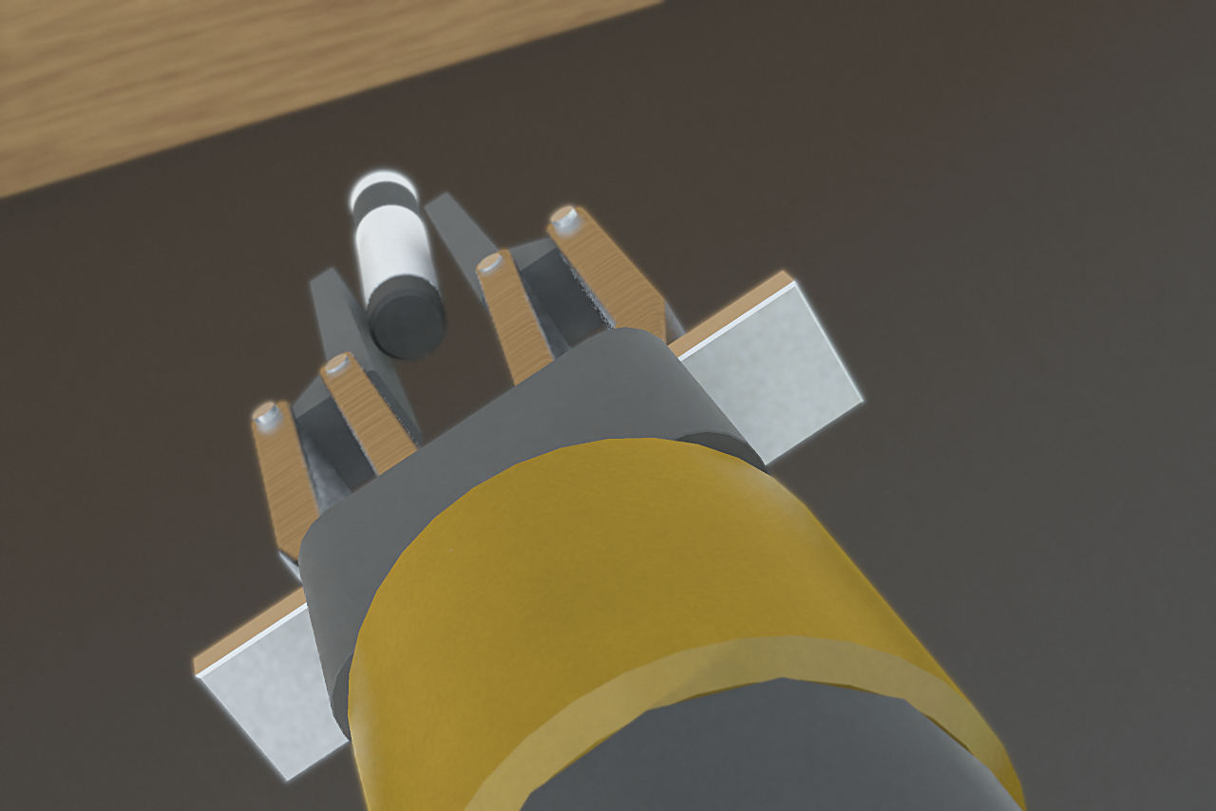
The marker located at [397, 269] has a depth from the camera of 36.5 centimetres.
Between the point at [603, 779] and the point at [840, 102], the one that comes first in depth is the point at [603, 779].
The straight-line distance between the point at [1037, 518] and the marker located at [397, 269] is 153.2 centimetres.
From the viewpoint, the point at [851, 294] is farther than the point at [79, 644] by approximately 40.9 centimetres.
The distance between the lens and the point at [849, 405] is 27.5 centimetres.
